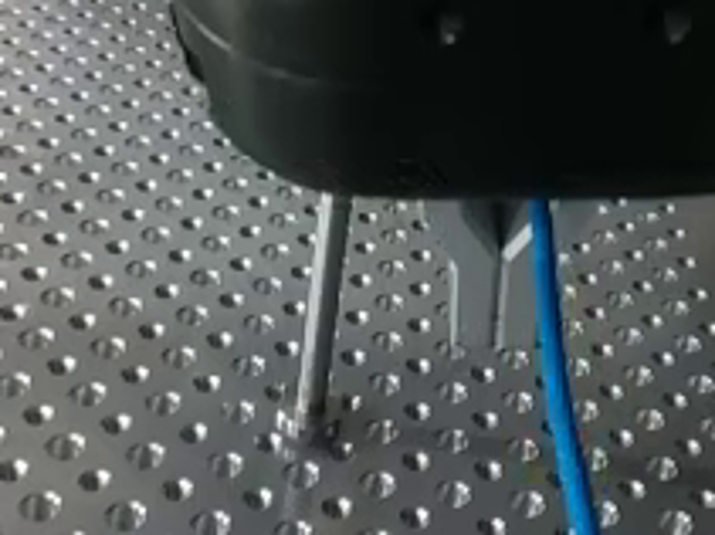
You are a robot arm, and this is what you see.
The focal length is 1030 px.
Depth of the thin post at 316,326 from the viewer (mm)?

~263 mm.

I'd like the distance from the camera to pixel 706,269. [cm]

~37.6 cm.

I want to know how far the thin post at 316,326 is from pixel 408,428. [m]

~0.046 m.

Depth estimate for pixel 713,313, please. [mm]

~352 mm.

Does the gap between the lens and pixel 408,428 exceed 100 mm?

Yes.

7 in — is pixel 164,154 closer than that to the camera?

No.

